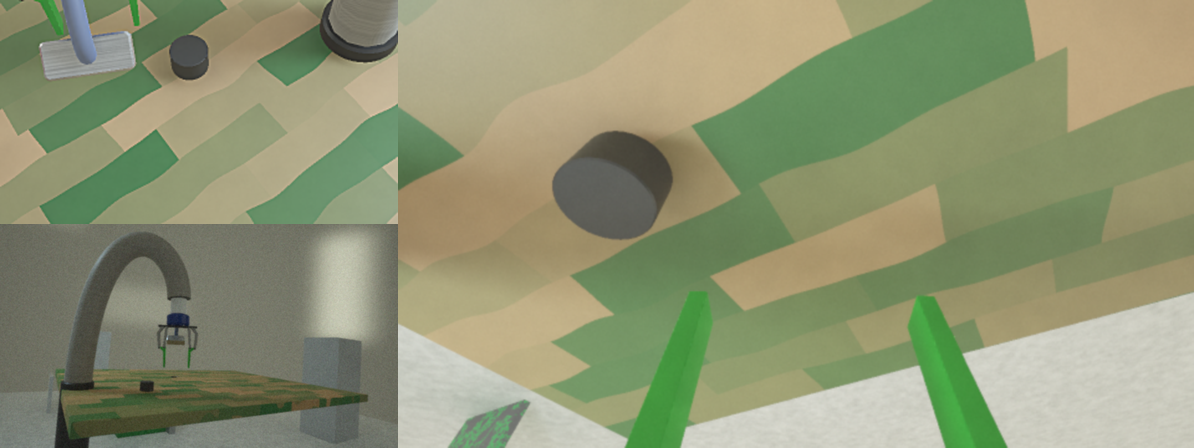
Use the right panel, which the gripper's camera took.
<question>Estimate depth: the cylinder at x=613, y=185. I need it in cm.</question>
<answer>The cylinder at x=613, y=185 has a depth from the camera of 14.2 cm.</answer>
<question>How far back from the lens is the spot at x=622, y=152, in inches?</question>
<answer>The estimated depth of the spot at x=622, y=152 from the camera is 5.7 in.</answer>
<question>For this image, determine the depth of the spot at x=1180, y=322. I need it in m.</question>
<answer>Relative to the camera, the spot at x=1180, y=322 sits at a depth of 1.679 m.</answer>
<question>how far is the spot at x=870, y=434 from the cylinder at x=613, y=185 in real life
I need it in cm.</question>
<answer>The distance separating the cylinder at x=613, y=185 and the spot at x=870, y=434 is roughly 275.9 cm.</answer>
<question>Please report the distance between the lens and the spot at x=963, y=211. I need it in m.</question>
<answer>From where the picture was taken, the spot at x=963, y=211 is about 0.190 m away.</answer>
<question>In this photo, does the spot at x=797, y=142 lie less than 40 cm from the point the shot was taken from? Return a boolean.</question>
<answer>True</answer>
